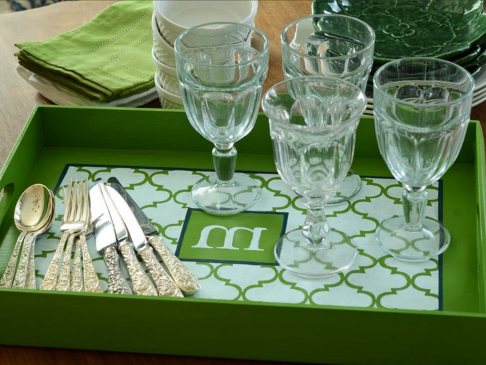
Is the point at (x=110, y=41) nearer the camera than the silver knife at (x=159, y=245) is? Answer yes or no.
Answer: No
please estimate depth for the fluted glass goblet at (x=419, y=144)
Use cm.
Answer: 106.3 centimeters
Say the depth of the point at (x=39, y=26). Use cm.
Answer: 158.0 centimeters
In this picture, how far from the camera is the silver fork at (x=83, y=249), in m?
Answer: 1.127 meters
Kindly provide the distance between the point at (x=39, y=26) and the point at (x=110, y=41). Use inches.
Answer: 6.0 inches
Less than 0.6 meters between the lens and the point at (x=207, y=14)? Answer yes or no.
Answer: No
